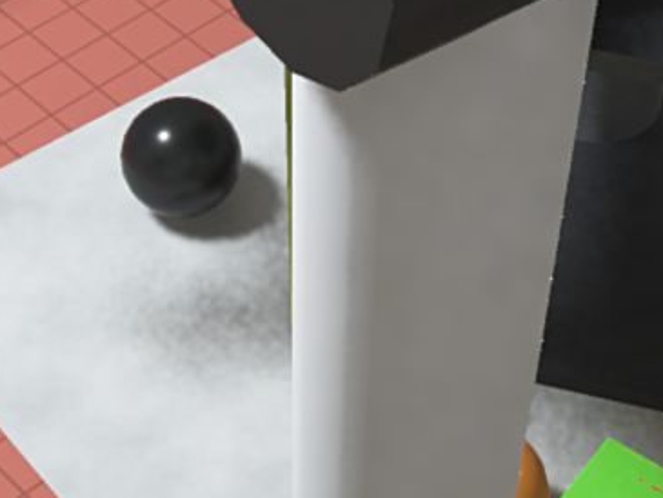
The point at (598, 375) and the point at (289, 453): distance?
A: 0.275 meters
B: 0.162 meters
B

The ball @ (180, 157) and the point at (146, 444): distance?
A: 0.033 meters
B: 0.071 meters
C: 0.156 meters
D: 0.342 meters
C

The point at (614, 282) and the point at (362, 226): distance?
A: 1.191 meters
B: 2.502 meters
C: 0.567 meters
C

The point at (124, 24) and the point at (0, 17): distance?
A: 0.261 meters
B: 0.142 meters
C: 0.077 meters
C

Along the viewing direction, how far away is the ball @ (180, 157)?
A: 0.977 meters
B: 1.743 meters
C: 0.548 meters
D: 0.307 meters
A

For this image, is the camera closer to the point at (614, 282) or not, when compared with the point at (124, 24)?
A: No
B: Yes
B

